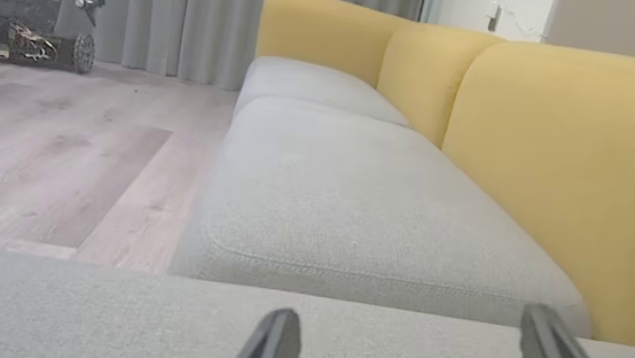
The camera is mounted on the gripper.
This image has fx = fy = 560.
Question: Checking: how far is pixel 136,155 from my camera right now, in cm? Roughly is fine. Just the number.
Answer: 207

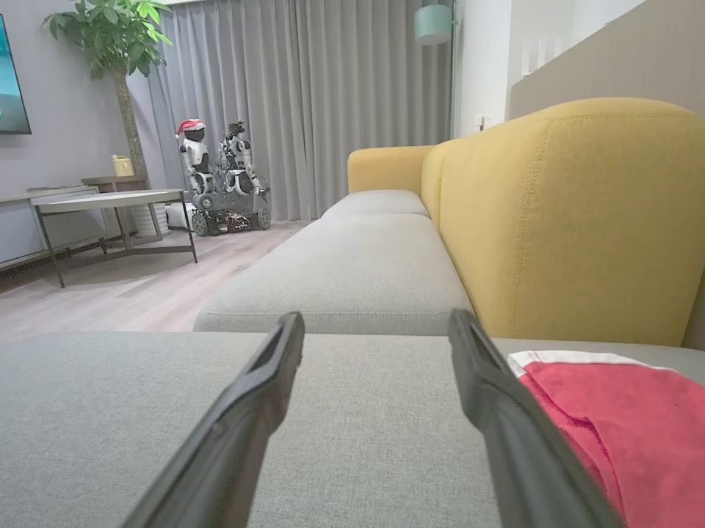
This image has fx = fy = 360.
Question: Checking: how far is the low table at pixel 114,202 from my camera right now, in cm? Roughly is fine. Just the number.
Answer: 202

